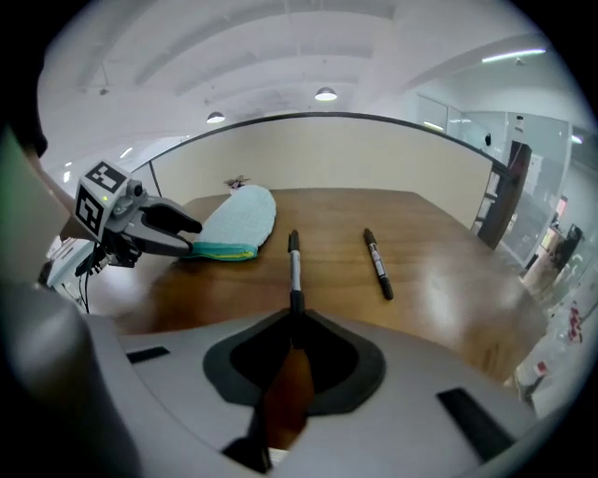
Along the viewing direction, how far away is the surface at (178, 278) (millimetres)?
173 millimetres
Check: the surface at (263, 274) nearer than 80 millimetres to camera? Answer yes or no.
no
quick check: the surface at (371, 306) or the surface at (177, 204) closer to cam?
the surface at (371, 306)
